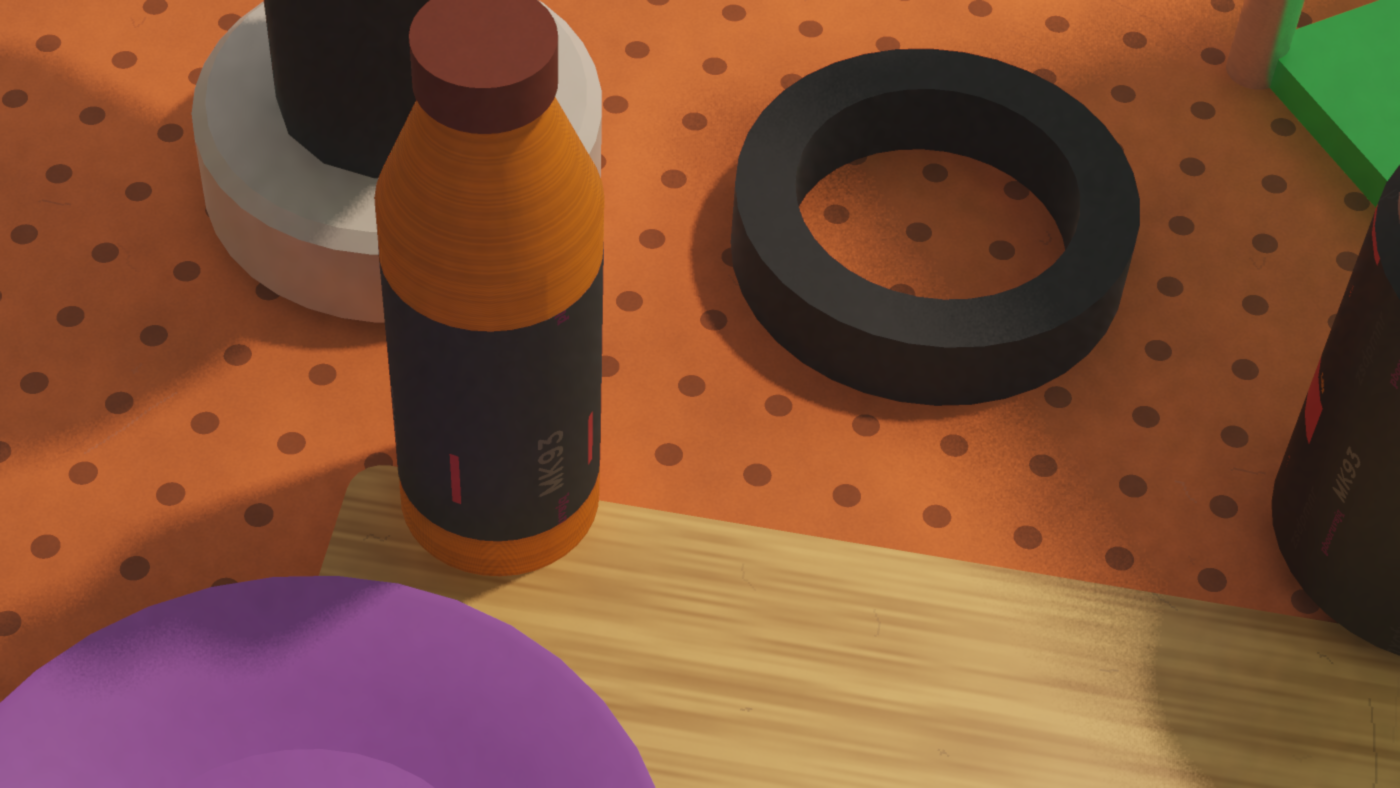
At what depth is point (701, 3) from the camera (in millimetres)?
747

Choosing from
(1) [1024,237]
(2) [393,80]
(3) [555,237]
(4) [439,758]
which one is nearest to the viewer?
(3) [555,237]

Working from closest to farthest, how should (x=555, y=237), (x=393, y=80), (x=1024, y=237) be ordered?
(x=555, y=237)
(x=393, y=80)
(x=1024, y=237)

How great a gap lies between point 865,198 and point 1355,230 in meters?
0.136

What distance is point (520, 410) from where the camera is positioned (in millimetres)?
567

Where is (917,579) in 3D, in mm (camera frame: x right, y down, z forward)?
(54, 46, 621)

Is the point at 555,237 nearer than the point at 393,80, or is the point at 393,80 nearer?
the point at 555,237

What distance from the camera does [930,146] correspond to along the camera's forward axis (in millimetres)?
712

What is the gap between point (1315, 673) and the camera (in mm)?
609

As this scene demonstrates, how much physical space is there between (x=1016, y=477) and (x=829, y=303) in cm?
6.5

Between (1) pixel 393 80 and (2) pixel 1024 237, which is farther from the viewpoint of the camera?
(2) pixel 1024 237

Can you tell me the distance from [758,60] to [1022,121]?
3.37 inches

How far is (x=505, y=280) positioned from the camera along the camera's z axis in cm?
53.1

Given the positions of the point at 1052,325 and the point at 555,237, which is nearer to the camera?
the point at 555,237

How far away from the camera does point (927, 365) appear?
2.112ft

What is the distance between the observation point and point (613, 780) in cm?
56.2

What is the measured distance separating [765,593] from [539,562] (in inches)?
2.19

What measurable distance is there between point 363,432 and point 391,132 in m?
0.076

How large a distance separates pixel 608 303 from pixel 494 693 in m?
0.135

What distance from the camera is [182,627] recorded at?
0.582 m

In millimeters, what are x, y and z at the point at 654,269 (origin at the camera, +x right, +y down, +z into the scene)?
(-12, -34, 681)

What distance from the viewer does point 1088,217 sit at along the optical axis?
2.188 feet

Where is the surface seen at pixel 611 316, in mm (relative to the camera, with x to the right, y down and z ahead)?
(-24, -21, 670)
